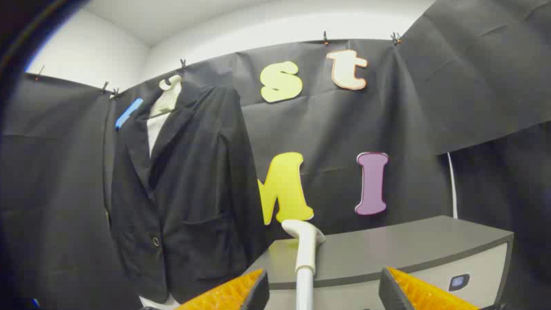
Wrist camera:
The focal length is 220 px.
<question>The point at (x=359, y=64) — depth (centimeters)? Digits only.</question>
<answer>89.6</answer>
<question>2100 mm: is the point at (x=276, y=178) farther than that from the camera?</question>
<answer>No</answer>
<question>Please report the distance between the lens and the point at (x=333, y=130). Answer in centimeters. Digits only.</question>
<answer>85.1</answer>
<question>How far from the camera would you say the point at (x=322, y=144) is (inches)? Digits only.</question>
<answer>33.4</answer>
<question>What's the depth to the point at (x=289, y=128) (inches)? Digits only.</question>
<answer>36.0</answer>
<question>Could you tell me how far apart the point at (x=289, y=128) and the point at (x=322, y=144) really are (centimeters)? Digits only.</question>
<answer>15.9</answer>
